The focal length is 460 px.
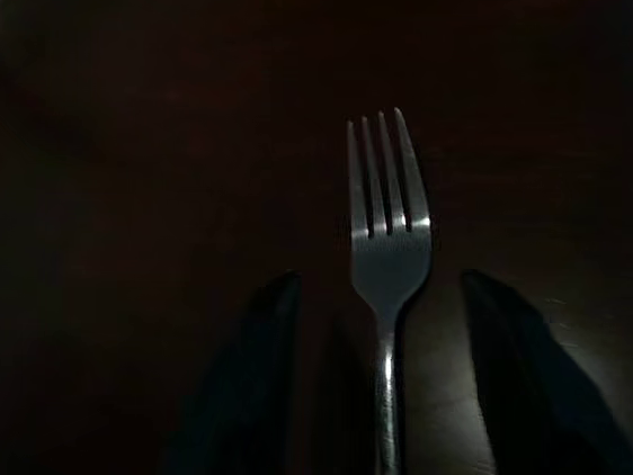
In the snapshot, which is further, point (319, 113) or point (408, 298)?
point (319, 113)

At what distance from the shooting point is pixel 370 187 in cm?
13.4

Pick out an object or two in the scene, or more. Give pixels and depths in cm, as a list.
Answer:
- fork [385,245]: 12.4 cm

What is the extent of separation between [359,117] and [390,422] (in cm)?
9.4

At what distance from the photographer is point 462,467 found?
0.098 meters

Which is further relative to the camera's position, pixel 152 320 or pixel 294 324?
pixel 152 320

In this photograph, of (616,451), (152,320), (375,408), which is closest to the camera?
(616,451)

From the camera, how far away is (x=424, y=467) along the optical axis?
0.333 feet

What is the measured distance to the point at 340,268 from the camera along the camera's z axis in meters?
0.133

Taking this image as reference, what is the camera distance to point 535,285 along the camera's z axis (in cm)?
10.8

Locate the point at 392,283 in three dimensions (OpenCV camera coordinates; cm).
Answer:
(1.9, 1.2, 11.8)

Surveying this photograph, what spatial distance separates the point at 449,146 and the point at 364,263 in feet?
0.140

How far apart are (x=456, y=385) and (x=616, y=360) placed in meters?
0.034

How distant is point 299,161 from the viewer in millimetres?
157

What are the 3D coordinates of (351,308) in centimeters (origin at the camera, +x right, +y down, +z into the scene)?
(1.0, 1.9, 12.5)

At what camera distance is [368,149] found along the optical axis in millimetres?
142

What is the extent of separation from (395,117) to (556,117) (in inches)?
1.81

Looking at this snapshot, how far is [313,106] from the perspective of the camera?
164 mm
